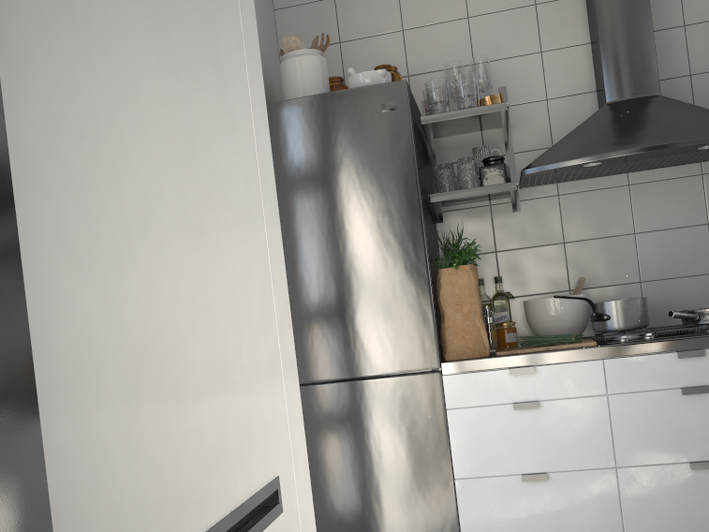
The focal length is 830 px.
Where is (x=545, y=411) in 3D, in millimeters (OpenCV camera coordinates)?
(626, 479, 2737)

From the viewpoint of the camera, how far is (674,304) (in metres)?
3.31

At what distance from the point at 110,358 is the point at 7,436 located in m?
0.16

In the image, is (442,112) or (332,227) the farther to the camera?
(442,112)

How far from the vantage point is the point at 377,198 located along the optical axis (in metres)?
2.84

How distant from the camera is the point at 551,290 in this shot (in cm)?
339

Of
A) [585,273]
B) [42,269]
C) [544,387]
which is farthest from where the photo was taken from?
[585,273]

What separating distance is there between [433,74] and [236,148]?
262cm

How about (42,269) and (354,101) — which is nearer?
(42,269)

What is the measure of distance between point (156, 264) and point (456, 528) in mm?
2285

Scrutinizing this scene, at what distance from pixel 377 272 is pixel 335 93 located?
0.63 m

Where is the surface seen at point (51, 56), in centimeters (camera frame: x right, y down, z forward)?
(-21, -15, 59)

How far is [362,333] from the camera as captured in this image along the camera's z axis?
283 cm

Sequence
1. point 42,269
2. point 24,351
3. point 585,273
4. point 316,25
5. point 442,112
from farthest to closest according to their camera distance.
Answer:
point 316,25
point 585,273
point 442,112
point 42,269
point 24,351

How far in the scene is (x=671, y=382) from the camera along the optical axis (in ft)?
8.78

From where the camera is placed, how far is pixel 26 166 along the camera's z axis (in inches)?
21.0

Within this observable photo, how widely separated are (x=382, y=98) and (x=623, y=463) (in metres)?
1.44

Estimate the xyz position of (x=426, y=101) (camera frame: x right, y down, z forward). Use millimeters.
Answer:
(272, -624, 3236)

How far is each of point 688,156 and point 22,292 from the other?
304 cm

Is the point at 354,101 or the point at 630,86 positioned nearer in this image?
the point at 354,101

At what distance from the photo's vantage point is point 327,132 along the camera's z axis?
288 cm

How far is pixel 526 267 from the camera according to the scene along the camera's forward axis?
11.2ft

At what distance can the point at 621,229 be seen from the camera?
335 centimetres
